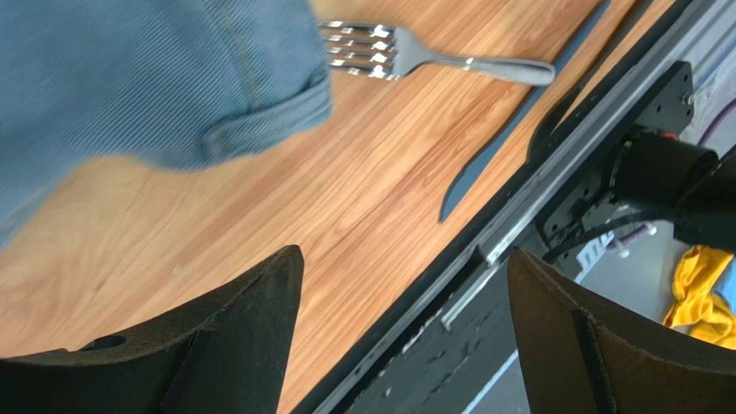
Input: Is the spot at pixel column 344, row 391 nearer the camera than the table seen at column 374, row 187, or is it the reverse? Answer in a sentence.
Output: Weighing the spot at pixel column 344, row 391 against the table seen at column 374, row 187 for camera distance, the nearer is the table seen at column 374, row 187.
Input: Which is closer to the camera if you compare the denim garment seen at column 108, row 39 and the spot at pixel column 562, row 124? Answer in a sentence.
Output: Of the denim garment seen at column 108, row 39 and the spot at pixel column 562, row 124, nearest the camera position is the denim garment seen at column 108, row 39.
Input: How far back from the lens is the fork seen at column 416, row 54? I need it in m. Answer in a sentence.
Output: The fork seen at column 416, row 54 is at a depth of 0.229 metres.
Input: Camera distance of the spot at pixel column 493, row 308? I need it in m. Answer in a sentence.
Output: Looking through the camera, the spot at pixel column 493, row 308 is about 0.359 metres away.
